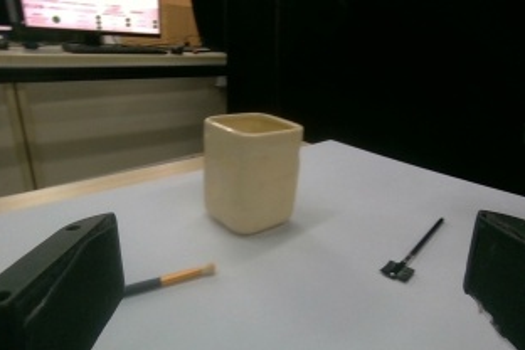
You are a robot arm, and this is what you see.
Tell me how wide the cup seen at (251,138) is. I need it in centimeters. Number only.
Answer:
9.9
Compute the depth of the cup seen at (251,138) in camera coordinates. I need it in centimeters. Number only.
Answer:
33.3
